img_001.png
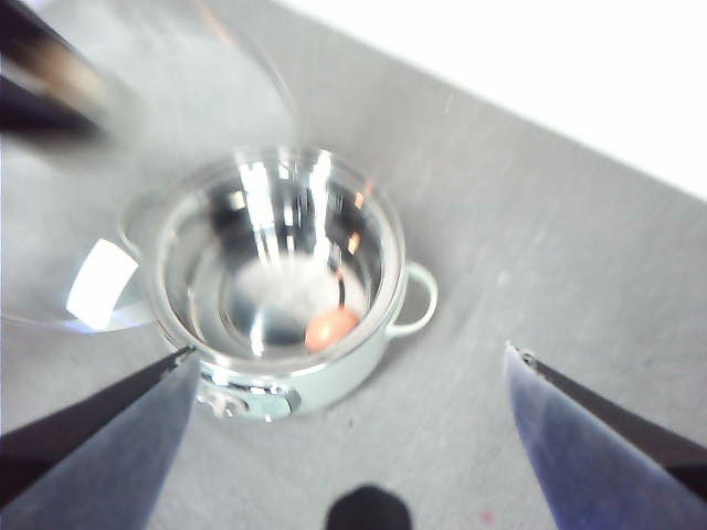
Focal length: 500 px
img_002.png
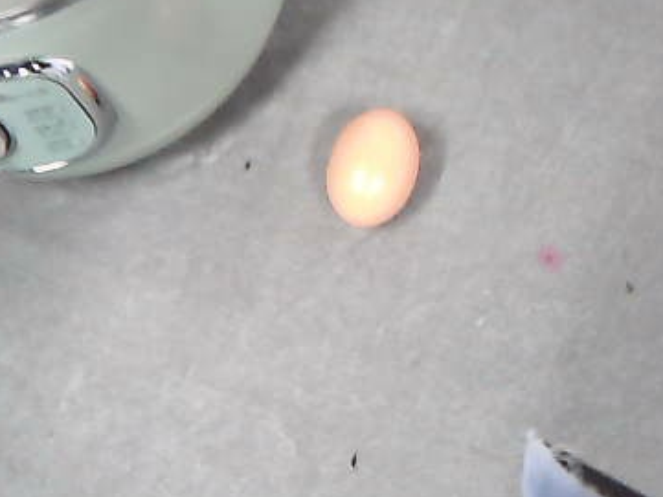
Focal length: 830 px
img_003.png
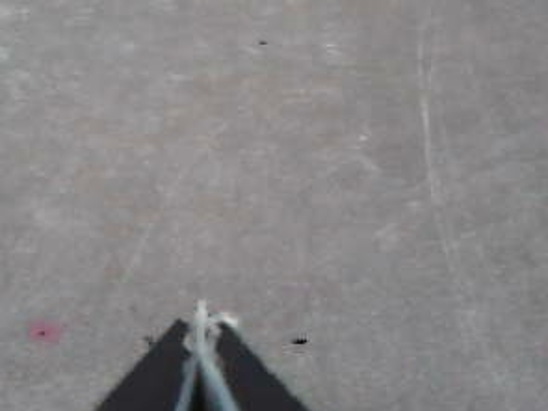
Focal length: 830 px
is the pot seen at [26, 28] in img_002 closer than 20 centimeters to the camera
nope
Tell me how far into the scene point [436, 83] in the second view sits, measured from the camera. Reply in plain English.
The distance from the camera to point [436, 83] in the second view is 44.5 centimeters.
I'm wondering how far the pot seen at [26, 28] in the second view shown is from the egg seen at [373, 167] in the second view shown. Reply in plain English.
The distance of the egg seen at [373, 167] in the second view shown from the pot seen at [26, 28] in the second view shown is about 16.2 centimeters.
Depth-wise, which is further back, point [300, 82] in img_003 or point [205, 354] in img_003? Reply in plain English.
Of point [300, 82] in img_003 and point [205, 354] in img_003, the one sitting further away is point [300, 82] in img_003.
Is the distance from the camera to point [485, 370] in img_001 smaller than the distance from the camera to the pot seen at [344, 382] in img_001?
nope
